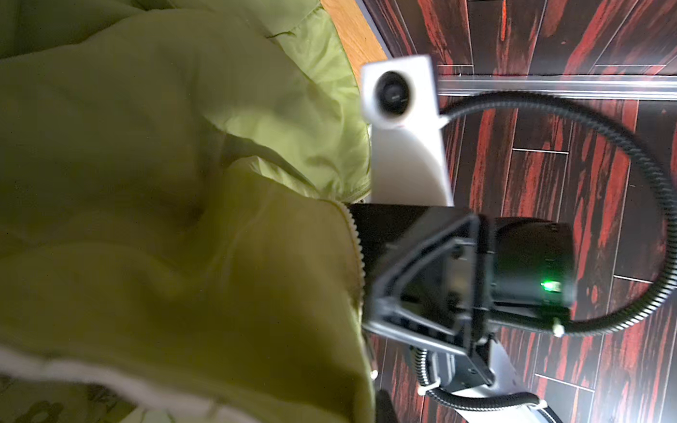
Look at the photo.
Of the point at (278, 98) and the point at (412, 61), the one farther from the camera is the point at (278, 98).
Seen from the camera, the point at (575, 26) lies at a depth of 20 inches.
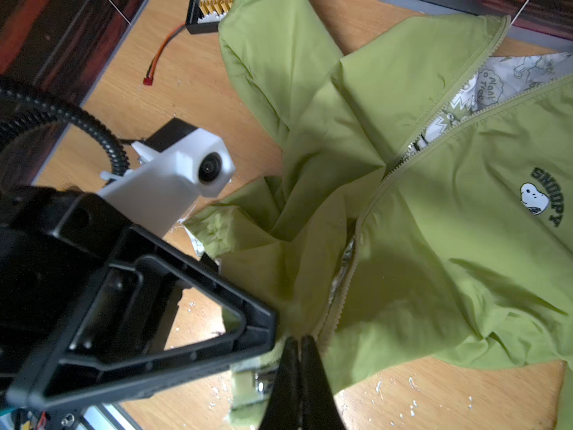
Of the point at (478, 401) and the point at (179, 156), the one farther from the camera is the point at (478, 401).
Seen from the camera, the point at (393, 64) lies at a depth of 11 inches.
